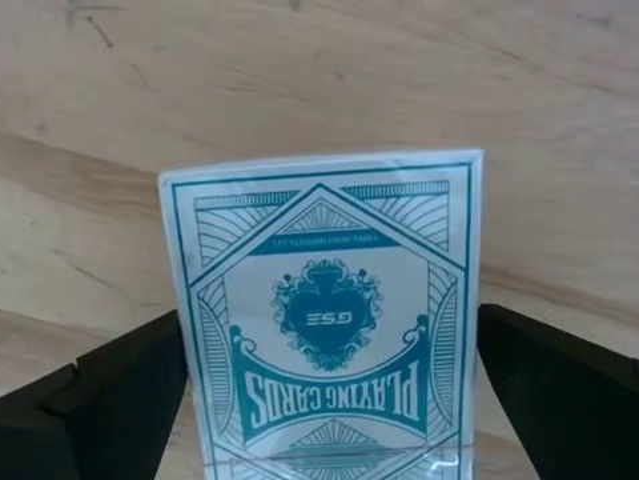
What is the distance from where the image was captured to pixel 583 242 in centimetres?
11.0

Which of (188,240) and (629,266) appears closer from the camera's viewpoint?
(188,240)

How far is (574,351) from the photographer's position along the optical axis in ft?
0.26

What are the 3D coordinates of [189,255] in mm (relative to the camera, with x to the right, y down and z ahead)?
(-28, 3, 90)

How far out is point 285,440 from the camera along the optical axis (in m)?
0.10

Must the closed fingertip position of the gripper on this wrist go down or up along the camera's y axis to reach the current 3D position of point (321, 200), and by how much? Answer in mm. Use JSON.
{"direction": "up", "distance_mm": 28}

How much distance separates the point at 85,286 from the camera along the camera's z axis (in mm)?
110

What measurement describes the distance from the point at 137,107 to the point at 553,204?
103 millimetres

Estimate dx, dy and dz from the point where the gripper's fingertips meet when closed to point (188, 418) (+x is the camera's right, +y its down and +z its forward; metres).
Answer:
(-0.039, 0.029, 0.006)

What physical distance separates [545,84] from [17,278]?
140mm

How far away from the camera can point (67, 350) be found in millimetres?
115

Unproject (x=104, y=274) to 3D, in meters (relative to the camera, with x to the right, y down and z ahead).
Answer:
(-0.057, 0.009, 0.110)

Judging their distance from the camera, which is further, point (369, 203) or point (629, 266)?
point (629, 266)

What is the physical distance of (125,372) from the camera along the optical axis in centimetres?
7.1

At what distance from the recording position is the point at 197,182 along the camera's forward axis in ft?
0.28

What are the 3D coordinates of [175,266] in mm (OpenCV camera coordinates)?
(-31, 6, 91)

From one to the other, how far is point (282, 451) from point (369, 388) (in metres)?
0.03

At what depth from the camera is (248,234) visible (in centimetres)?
8.9

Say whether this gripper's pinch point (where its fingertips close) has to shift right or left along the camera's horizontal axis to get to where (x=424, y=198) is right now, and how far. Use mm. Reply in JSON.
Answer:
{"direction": "right", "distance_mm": 18}

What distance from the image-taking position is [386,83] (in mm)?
100

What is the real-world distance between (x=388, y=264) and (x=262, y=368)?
36mm

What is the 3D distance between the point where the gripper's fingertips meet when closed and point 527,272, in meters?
0.05

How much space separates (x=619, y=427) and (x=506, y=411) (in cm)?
3.0

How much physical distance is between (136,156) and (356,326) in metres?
0.07
